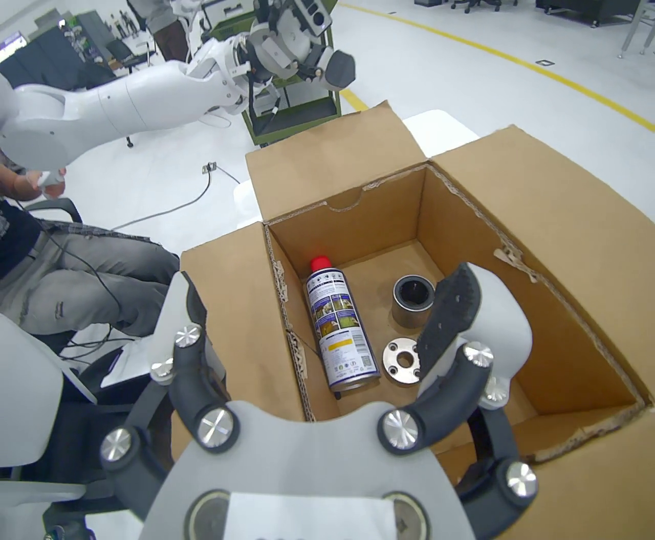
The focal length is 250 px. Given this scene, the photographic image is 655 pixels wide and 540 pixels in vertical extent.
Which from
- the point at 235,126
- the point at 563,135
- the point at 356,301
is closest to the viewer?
the point at 356,301

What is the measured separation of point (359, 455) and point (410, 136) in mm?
366

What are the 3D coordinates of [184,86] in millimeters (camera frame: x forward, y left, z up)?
(339, 203, 251)

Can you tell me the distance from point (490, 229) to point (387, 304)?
185mm

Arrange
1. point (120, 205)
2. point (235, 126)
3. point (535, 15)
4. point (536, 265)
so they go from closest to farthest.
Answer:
point (536, 265) < point (120, 205) < point (235, 126) < point (535, 15)

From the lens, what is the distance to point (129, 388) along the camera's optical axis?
0.622 m

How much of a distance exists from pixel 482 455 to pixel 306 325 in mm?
262

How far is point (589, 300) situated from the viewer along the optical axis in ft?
0.583

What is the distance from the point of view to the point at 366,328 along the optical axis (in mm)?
366

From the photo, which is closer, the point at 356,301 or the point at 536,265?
the point at 536,265

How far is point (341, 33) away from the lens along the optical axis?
292.4 cm

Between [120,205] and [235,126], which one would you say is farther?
[235,126]

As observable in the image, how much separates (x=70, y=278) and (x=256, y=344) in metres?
0.746

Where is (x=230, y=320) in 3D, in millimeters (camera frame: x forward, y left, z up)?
(244, 94, -62)

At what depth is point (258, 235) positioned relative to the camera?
301 millimetres

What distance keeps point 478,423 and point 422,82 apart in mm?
2587

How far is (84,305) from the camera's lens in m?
0.602

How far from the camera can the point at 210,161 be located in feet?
6.213

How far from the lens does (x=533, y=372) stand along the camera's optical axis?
24.8 cm

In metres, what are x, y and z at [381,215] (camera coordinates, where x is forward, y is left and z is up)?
(0.364, -0.085, 0.065)

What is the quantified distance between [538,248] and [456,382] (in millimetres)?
219

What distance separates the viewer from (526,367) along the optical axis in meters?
0.257

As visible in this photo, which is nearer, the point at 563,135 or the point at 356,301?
the point at 356,301
